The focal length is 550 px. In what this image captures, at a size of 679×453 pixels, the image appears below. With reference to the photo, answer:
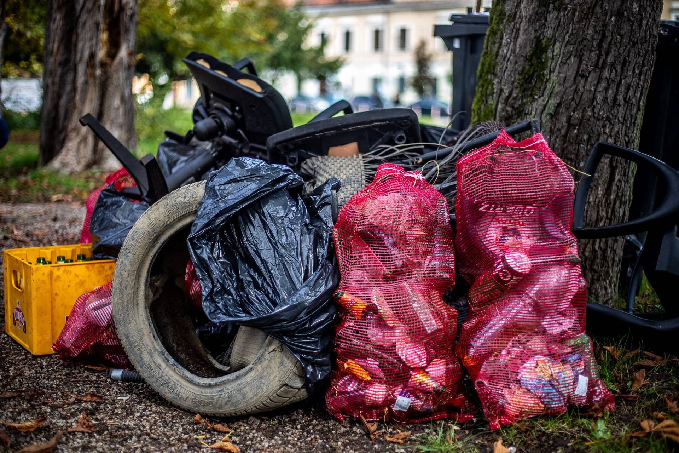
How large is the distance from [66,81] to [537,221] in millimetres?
7480

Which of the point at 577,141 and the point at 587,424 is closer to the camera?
the point at 587,424

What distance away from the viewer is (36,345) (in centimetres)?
263

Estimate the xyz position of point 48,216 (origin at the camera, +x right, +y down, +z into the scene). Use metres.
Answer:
(-3.02, -0.10, 5.73)

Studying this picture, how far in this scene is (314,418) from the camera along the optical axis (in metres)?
2.18

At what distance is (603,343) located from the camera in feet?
8.61

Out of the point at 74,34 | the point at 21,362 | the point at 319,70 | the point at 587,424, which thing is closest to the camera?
the point at 587,424

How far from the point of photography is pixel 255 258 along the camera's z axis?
2.24 m

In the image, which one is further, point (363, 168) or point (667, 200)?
point (363, 168)

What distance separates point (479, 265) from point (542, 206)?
1.11 feet

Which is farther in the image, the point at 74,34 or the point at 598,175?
the point at 74,34

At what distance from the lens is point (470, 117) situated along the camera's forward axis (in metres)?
4.27

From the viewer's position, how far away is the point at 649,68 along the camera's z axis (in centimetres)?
284

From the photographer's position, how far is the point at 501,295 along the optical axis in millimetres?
2133

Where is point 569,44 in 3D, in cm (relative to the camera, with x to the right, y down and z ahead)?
(116, -92, 279)

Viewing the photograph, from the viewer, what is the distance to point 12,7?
33.1ft

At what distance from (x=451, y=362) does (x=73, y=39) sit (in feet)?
24.3

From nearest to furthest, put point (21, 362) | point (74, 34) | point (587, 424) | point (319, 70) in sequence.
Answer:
point (587, 424) < point (21, 362) < point (74, 34) < point (319, 70)

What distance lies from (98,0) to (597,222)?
7.04m

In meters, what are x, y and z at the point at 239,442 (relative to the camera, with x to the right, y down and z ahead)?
(-0.37, 0.79, 2.02)

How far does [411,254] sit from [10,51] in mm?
13920

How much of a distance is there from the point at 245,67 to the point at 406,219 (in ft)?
7.80

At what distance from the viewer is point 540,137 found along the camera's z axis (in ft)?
7.38
